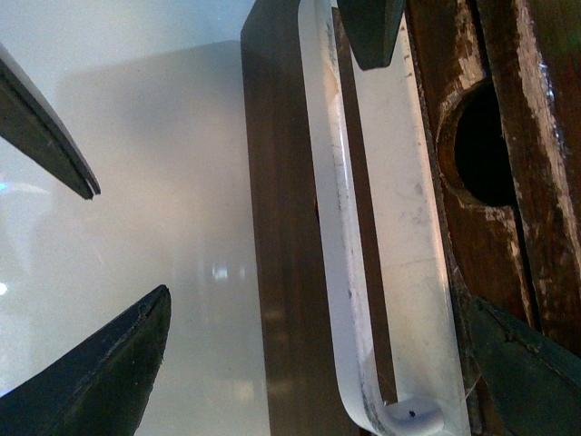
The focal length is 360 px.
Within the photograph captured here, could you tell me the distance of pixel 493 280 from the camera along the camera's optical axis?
0.11 meters

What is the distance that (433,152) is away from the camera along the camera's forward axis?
0.403ft

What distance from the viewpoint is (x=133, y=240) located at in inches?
9.62

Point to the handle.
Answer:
(332, 227)

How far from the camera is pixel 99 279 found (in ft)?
0.76

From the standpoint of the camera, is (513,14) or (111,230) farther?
(111,230)

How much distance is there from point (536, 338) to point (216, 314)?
21.3 cm

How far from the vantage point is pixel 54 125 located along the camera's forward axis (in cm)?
8.9

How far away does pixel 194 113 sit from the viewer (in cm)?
28.1

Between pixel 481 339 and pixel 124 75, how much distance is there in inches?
10.89

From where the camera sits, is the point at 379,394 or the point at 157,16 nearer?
the point at 379,394

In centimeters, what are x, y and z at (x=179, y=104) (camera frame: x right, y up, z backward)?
(-8.6, 9.1, -27.7)

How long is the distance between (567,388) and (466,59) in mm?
96

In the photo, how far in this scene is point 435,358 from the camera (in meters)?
0.12

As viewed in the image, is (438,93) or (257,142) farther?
(257,142)

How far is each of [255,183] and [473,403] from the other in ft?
0.68

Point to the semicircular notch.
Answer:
[489,144]

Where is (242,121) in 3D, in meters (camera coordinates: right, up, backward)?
(-0.039, 0.083, -0.299)

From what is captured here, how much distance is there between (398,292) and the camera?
0.13 m
